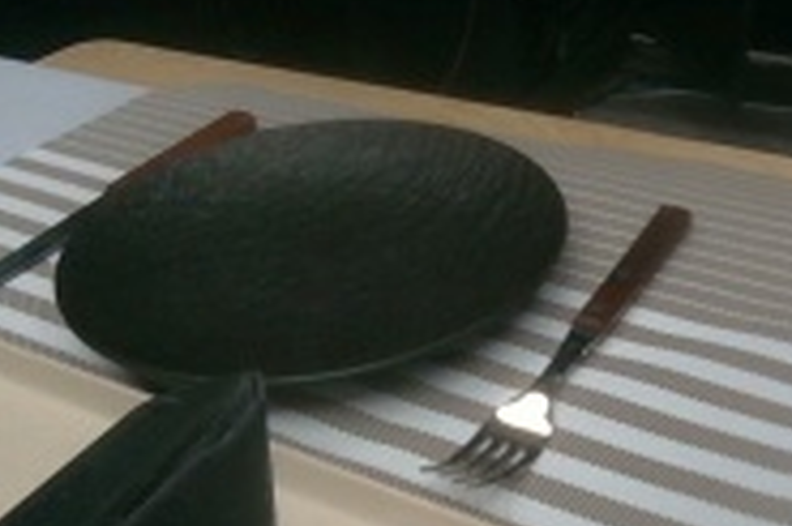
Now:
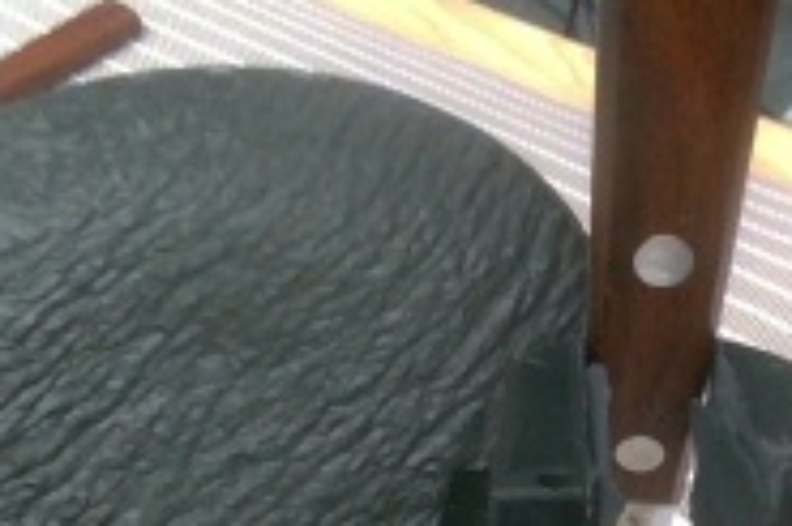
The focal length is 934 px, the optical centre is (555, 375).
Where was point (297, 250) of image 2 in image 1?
[372, 205]
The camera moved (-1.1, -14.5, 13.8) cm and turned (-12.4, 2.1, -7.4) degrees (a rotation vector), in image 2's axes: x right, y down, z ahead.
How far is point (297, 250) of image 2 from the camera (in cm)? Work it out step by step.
In image 1: (372, 205)
Lens distortion: small
Corrected for the turn = (372, 205) rotated by (12.4, -2.1, 7.4) degrees = (361, -45)
Parallax in y = -45 − 250 = -295 px
Pixels from centre = -45 − 375 = -420 px
Depth = (focal length × move down − pixels from centre × move ahead) ÷ parallax = (934 × (-14.5) − (-420) × 13.8) ÷ (-295) = (-13543 − (-5796)) ÷ (-295) = -7747 ÷ (-295) = 26.3 cm
